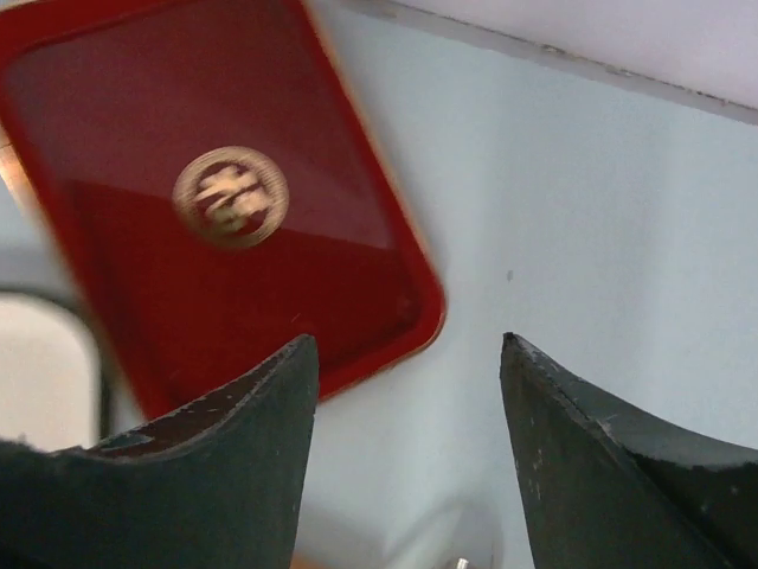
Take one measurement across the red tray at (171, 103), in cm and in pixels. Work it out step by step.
Physical size ≈ 17.0 cm
Opposite edges: (61, 253), (354, 111)
Apparent size = √((354 - 61)² + (253 - 111)²) = 326 px
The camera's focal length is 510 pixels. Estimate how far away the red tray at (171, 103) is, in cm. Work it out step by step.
Depth = focal length · physical size / apparent size = 510 · 17.0 / 326 = 26.6 cm
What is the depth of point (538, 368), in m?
0.108
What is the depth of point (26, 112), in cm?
25.3
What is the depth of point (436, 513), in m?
0.296
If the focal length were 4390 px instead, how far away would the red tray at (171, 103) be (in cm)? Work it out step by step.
Depth = focal length · physical size / apparent size = 4390 · 17.0 / 326 = 228.9 cm
